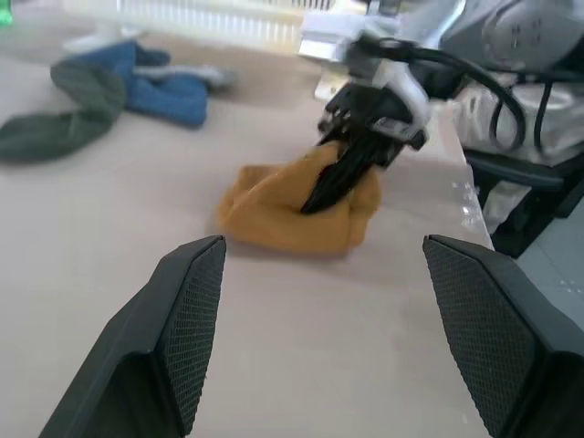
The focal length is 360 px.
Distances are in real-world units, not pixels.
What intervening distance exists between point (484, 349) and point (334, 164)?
0.612 feet

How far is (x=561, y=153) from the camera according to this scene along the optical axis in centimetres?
87.2

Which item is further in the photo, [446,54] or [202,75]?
[202,75]

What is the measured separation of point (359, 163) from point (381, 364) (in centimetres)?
12.9

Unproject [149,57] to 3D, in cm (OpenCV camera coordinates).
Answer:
(-18.0, -20.6, 44.2)

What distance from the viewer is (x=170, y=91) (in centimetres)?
38.8

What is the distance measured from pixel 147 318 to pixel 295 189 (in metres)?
0.186

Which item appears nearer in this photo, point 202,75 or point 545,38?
point 545,38

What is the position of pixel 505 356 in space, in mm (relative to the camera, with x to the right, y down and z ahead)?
(39, 25, 66)

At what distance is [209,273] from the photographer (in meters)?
0.088

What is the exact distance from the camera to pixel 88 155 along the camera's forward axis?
0.305 metres

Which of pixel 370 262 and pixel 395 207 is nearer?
pixel 370 262

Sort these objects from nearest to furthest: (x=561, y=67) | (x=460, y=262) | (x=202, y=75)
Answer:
(x=460, y=262) < (x=561, y=67) < (x=202, y=75)

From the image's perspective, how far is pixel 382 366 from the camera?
7.24 inches

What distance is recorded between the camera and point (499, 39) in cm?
24.9

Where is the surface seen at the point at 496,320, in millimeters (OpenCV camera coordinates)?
(39, 19, 69)

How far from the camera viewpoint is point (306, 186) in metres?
0.244

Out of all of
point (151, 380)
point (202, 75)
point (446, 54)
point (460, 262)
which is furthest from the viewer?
point (202, 75)

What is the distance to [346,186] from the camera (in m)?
0.251

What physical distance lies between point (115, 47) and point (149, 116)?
10.3 cm

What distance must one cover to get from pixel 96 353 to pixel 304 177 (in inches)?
7.56

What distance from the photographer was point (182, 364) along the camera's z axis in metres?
0.067

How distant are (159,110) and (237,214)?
19.6cm
